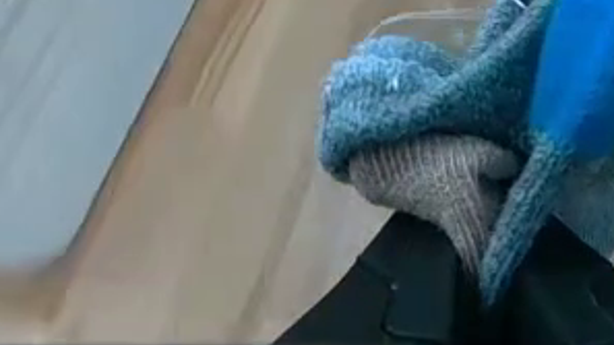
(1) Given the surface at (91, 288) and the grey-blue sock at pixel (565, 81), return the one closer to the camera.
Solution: grey-blue sock at pixel (565, 81)
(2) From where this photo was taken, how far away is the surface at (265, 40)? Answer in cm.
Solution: 37.6
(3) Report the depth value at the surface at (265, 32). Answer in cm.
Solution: 37.8
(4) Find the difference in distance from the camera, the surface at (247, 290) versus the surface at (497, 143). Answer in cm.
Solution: 24.8
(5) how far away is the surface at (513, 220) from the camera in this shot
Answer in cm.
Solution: 8.0
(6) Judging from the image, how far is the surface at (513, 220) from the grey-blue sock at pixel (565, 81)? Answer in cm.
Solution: 1.9
